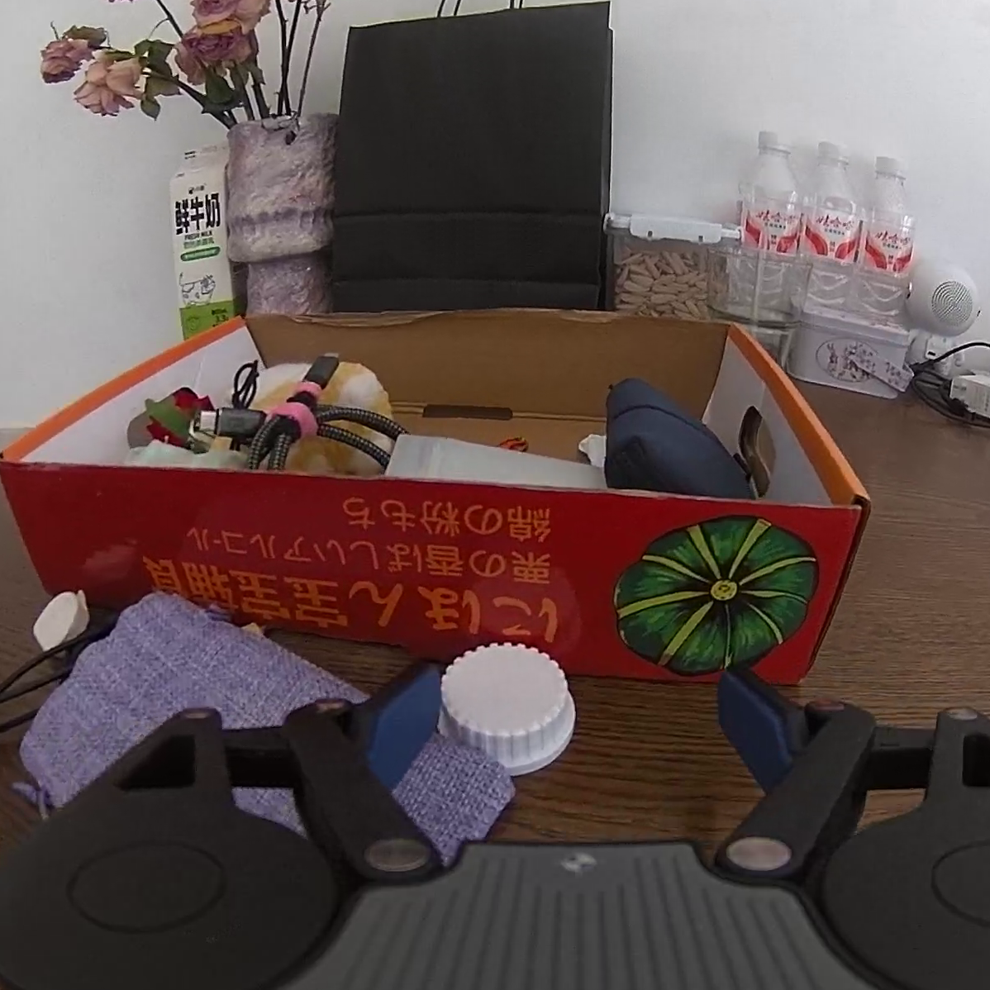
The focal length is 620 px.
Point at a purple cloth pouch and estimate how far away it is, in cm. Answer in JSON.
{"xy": [168, 656], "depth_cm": 16.2}
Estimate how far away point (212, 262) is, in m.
0.543
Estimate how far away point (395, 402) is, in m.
0.392
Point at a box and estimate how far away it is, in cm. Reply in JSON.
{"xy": [834, 347], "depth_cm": 49.2}
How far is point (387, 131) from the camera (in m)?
0.456
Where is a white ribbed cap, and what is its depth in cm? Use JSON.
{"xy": [507, 705], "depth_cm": 16.7}
